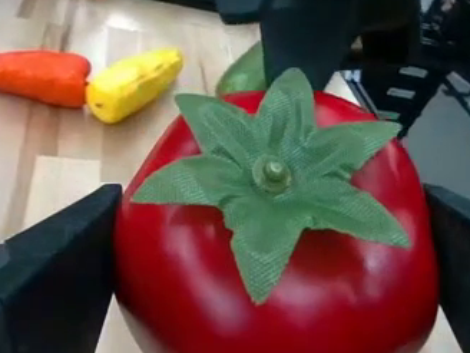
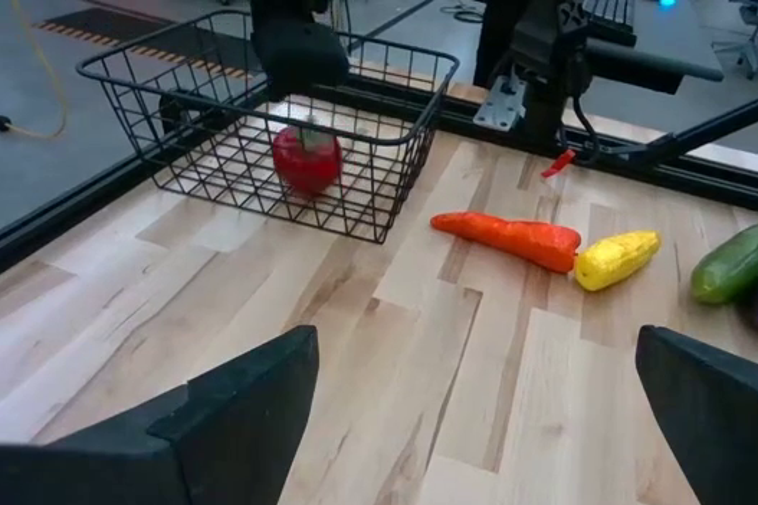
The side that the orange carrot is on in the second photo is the right.
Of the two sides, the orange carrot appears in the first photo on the left.
